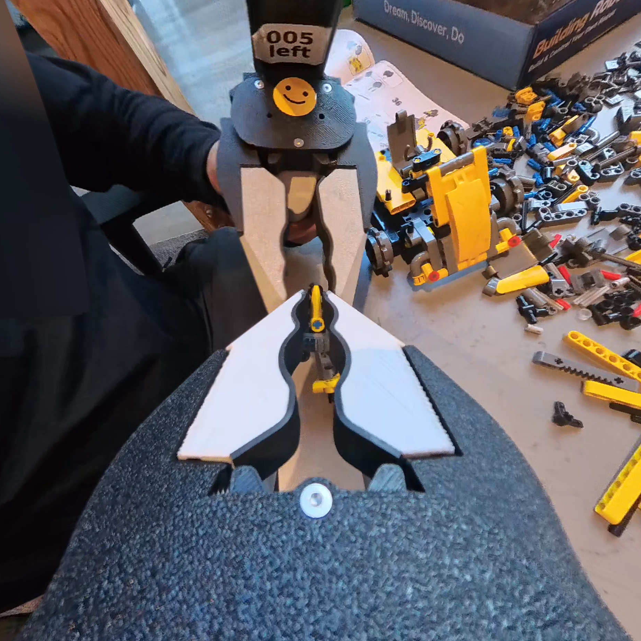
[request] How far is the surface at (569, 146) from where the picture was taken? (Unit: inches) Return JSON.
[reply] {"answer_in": 10.1}
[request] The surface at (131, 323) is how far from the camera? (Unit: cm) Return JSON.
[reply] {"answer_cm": 28.7}
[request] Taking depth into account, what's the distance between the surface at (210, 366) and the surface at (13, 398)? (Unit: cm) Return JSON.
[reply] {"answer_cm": 23.2}
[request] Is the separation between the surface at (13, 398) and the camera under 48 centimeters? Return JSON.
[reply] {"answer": true}
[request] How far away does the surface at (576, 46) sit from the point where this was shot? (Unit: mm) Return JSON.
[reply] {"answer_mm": 300}
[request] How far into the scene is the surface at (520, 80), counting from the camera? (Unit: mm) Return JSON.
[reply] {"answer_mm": 298}
